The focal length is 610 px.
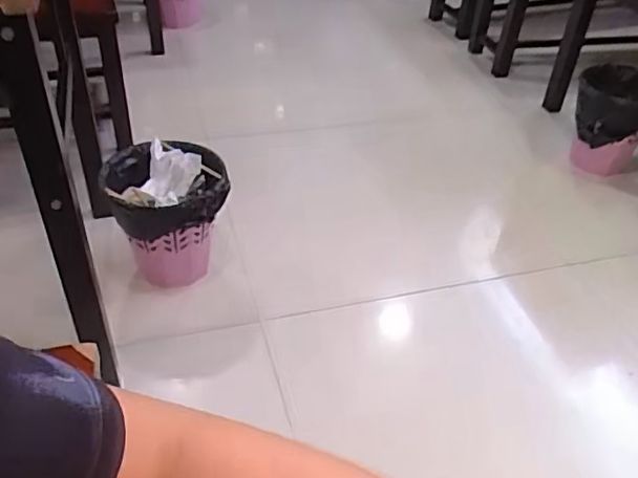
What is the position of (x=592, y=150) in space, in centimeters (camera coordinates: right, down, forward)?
(84.9, -27.5, 187.9)

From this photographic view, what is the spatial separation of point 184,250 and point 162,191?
0.470ft

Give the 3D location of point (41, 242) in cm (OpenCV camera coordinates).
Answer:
(-73.2, 1.0, 159.7)

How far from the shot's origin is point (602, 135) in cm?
182.3

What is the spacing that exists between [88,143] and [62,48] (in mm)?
256

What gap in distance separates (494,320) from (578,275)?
0.250 metres

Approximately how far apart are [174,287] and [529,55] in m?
1.906

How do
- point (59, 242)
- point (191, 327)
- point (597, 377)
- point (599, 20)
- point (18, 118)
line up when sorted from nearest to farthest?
1. point (18, 118)
2. point (59, 242)
3. point (191, 327)
4. point (597, 377)
5. point (599, 20)

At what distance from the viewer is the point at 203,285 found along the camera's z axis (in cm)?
145.6

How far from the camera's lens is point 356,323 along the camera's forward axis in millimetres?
1469

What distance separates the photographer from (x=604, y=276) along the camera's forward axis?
1.599 meters

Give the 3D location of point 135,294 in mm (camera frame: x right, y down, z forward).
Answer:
(-443, 133, 1463)

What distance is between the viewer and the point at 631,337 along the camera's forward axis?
64.34 inches

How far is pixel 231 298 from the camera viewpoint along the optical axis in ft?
4.582

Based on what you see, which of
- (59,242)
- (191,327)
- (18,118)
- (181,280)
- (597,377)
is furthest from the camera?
(597,377)

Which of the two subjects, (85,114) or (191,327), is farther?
(85,114)

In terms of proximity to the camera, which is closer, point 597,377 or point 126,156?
point 126,156

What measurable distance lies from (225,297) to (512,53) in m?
1.921

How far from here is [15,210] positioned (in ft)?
5.200

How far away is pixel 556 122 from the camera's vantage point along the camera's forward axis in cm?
234.9

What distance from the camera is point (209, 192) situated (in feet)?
4.324

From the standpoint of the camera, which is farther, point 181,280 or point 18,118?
point 181,280

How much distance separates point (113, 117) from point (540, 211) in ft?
4.864
